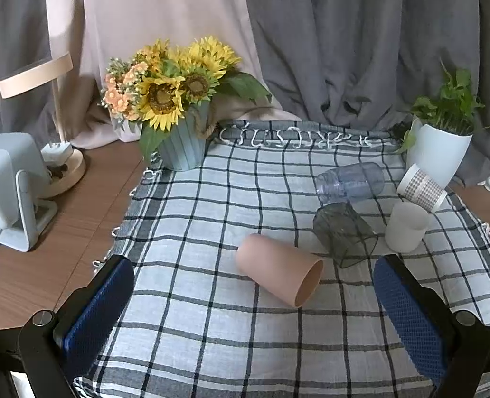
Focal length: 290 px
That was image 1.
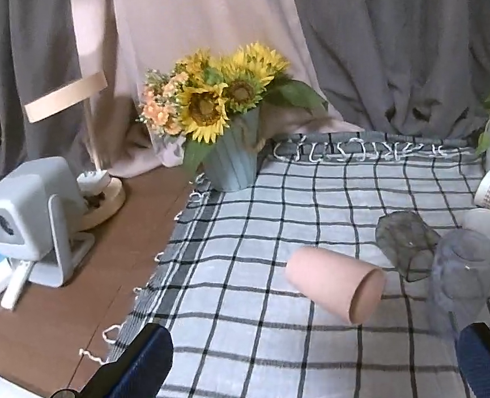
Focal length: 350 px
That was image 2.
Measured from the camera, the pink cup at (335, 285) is thirty-six centimetres away.
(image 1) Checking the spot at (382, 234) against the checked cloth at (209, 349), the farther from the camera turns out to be the spot at (382, 234).
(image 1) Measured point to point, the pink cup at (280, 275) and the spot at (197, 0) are fifty-six centimetres apart.
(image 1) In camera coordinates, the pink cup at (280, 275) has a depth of thirty-five centimetres.
